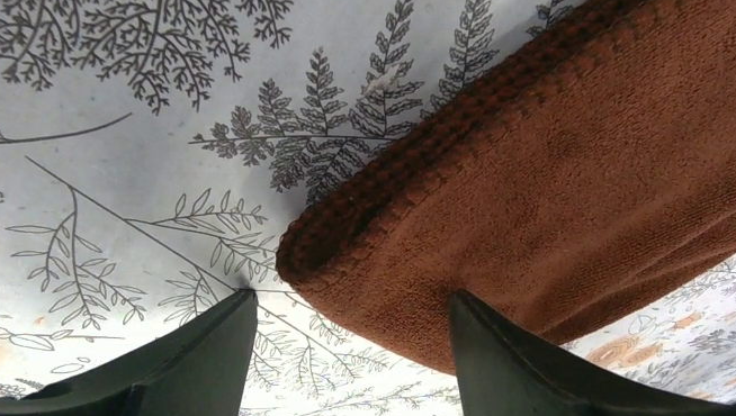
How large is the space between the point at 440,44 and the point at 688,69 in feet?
0.218

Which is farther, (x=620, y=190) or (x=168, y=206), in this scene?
(x=620, y=190)

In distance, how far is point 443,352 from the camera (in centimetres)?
17.0

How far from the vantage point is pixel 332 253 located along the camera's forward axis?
0.122 meters

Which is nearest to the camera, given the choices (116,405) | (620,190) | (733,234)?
(116,405)

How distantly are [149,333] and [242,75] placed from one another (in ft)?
0.294

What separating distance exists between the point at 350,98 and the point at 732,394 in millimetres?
607

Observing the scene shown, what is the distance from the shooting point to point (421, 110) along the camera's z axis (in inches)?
4.67

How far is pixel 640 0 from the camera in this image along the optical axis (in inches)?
4.31

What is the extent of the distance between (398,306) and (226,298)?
50 mm

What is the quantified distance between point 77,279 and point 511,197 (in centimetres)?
11.7

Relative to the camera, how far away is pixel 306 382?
7.73 inches

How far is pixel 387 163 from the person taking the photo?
12.1cm

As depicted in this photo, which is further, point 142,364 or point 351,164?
point 351,164

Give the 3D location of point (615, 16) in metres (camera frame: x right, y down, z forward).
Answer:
(0.055, -0.042, 0.110)

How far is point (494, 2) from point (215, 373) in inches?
3.93

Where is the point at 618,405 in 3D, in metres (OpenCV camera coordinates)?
(0.033, 0.026, 0.062)

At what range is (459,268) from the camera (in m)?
0.147

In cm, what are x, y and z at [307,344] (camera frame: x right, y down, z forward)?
(-2.2, 5.1, 17.6)

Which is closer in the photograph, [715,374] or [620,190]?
[620,190]

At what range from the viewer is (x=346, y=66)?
4.09 inches

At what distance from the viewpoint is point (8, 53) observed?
0.082m

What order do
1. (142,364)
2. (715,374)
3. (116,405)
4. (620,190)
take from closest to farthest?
(116,405) → (142,364) → (620,190) → (715,374)
